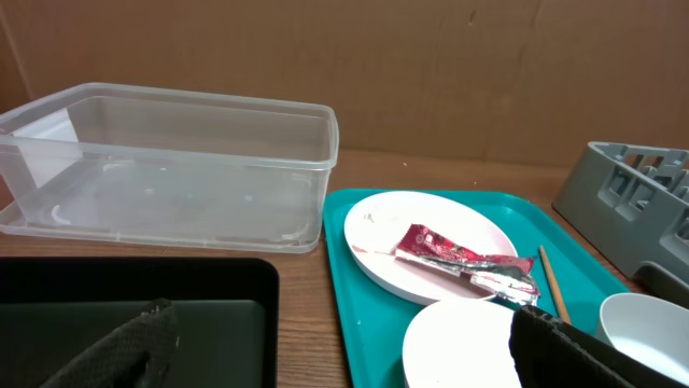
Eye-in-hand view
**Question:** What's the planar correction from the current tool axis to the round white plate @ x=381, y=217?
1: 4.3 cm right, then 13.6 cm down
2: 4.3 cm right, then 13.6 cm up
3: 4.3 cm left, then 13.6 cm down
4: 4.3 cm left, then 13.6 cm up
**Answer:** 1: 4.3 cm right, then 13.6 cm down

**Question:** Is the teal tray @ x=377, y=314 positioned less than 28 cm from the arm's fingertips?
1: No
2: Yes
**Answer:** 2: Yes

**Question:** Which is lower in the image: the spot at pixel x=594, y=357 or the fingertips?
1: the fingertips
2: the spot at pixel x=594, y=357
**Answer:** 2: the spot at pixel x=594, y=357

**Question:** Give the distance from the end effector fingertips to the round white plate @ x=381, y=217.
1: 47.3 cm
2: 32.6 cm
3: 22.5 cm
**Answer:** 2: 32.6 cm

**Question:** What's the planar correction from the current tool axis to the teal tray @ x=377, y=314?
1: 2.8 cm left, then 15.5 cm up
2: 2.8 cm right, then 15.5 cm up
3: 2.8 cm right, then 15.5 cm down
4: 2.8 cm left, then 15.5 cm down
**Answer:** 3: 2.8 cm right, then 15.5 cm down

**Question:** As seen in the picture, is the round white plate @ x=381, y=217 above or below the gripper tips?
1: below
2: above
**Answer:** 2: above

